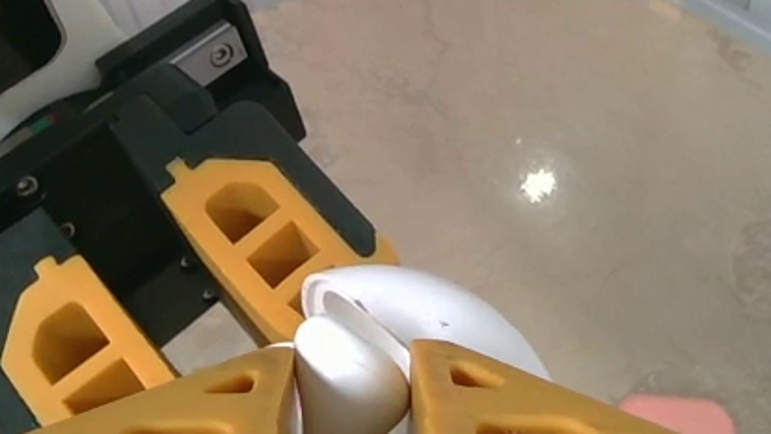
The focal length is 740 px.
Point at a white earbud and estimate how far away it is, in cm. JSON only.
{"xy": [351, 386], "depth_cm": 8.4}
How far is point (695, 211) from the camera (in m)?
0.51
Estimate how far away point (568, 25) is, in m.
0.67
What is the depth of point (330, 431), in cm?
8.7
